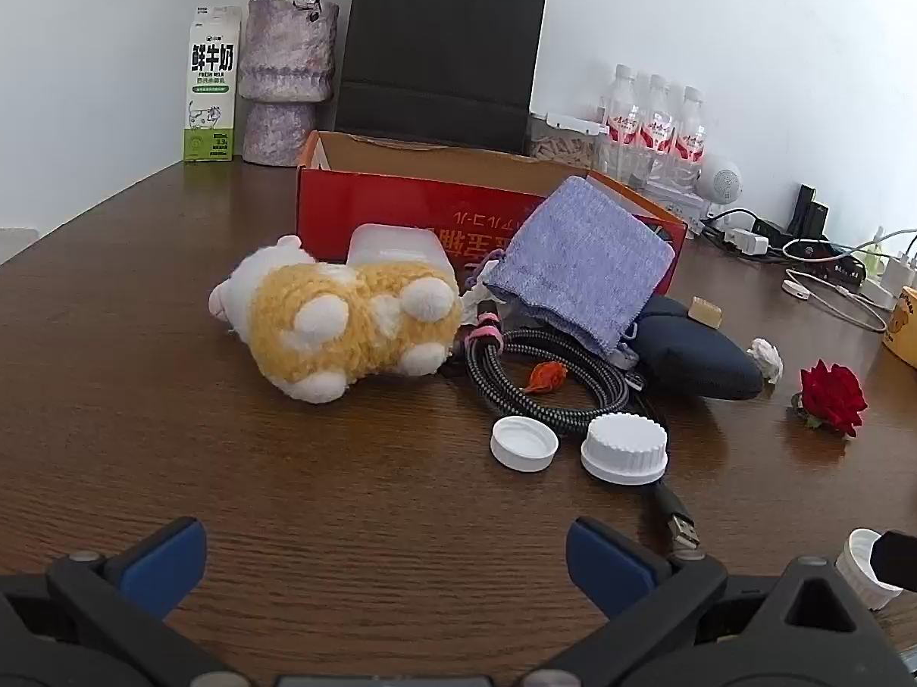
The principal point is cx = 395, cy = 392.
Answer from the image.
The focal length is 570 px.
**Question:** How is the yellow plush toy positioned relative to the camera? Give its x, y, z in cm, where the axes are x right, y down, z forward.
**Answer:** (-3.0, -2.3, 23.9)

